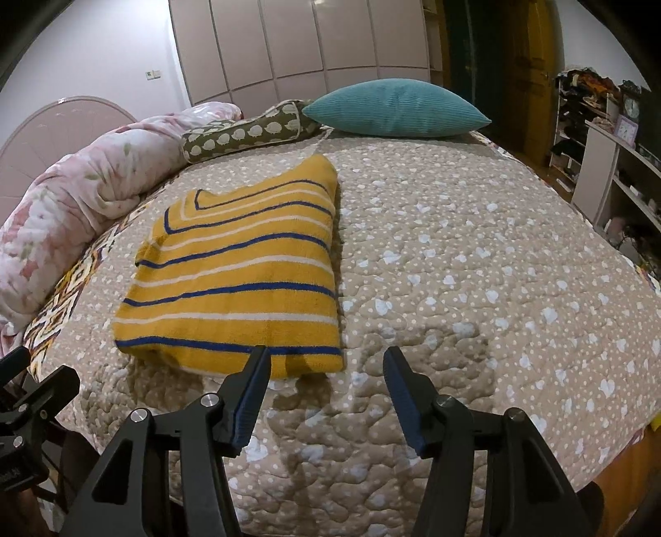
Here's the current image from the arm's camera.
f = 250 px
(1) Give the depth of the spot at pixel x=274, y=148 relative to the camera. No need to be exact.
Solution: 0.58 m
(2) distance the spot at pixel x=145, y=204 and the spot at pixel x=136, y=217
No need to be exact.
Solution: 0.08 m
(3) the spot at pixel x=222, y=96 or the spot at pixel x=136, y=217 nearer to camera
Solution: The spot at pixel x=136, y=217
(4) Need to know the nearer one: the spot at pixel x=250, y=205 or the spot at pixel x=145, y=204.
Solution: The spot at pixel x=250, y=205
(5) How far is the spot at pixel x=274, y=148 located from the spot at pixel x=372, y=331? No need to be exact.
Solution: 0.58 m
